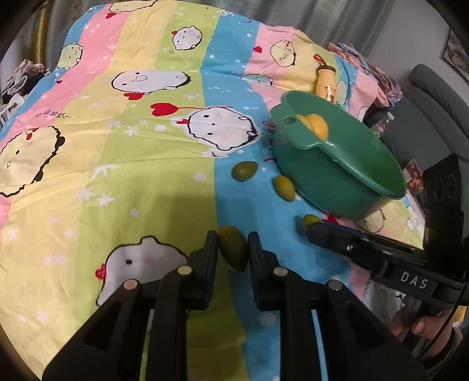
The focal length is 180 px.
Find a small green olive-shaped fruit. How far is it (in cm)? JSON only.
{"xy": [234, 252], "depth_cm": 11.1}
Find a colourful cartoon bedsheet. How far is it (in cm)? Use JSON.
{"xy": [117, 146], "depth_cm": 15.9}
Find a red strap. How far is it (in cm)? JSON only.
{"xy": [319, 59], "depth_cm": 42.3}
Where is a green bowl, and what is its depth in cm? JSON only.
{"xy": [337, 188], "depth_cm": 14.2}
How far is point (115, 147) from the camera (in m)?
0.16
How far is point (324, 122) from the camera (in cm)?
24.1
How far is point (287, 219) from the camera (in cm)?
16.8
